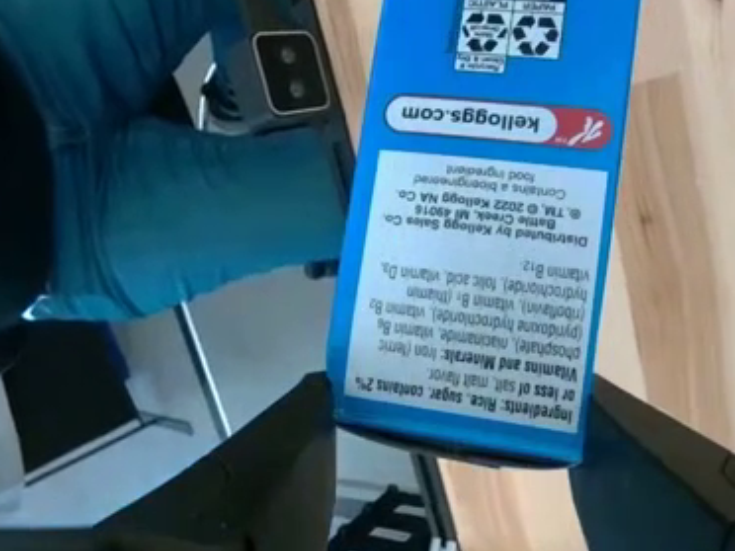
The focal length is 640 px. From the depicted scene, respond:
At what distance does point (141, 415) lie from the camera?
2533 mm

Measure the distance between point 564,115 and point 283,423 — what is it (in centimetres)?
6.3

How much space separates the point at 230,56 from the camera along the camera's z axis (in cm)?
34.0

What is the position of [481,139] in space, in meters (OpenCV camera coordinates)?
(0.018, -0.022, 0.102)

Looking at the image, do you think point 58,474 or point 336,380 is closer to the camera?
point 336,380

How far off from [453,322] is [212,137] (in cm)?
74.3

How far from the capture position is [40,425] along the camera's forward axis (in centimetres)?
219.7

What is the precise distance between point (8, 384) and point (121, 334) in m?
0.420

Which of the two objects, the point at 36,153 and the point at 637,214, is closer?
the point at 637,214

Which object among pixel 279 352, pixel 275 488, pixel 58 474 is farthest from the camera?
pixel 58 474

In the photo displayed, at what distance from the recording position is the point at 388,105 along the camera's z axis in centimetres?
10.6

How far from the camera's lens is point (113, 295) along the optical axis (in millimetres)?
789

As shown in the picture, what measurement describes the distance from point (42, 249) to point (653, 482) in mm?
769

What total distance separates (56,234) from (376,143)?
0.712 m

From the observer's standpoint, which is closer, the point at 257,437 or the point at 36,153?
the point at 257,437

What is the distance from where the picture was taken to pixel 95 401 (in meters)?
2.360

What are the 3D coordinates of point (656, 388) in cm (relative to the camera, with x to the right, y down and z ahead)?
(14.3, 5.6, 30.8)

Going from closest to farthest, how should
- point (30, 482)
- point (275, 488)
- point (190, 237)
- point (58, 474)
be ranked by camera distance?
point (275, 488)
point (190, 237)
point (30, 482)
point (58, 474)

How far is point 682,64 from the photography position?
0.856ft

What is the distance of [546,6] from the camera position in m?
0.104

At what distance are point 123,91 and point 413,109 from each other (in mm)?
713

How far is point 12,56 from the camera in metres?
0.667

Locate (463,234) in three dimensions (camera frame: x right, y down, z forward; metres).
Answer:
(0.015, -0.006, 0.099)
